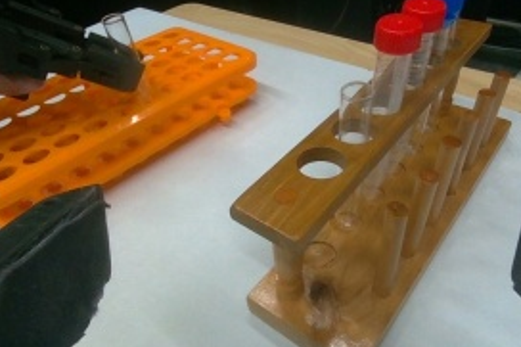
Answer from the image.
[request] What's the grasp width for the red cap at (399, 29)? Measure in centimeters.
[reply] roughly 2.0 cm
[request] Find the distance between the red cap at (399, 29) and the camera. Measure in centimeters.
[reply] roughly 18.3 cm
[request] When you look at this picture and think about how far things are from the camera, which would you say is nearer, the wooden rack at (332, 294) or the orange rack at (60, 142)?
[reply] the wooden rack
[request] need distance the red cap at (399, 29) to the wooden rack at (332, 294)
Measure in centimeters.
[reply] roughly 13.3 cm
